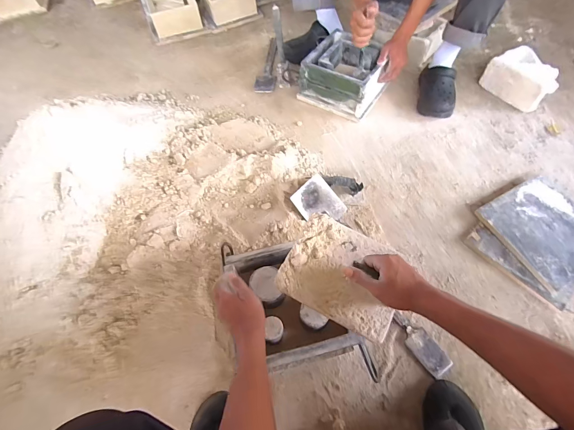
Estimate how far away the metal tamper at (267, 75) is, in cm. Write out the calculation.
Edges: (274, 37), (263, 93)
Real span ~ 22.0 cm
Apparent span = sqrt((274 - 263)**2 + (93 - 37)**2) = 57 px
Focal length ~ 310 px
Distance = focal length * real span / apparent span = 310 * 22.0 / 57 = 119.6 cm
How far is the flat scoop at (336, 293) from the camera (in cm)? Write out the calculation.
Edges: (287, 255), (395, 311)
Real span ~ 21.6 cm
Apparent span = sqrt((395 - 287)**2 + (311 - 255)**2) = 122 px
Distance = focal length * real span / apparent span = 310 * 21.6 / 122 = 54.9 cm
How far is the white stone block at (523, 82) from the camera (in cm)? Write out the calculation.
Edges: (492, 57), (543, 98)
Real span ~ 22.5 cm
Apparent span = sqrt((543 - 492)**2 + (98 - 57)**2) = 65 px
Distance = focal length * real span / apparent span = 310 * 22.5 / 65 = 107.3 cm
